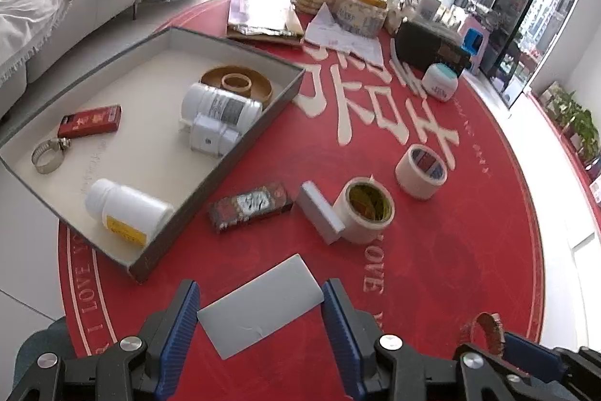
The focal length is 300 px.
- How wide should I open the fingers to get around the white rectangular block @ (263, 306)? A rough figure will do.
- Around 2 cm.
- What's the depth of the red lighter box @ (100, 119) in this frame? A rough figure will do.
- Around 26 cm.
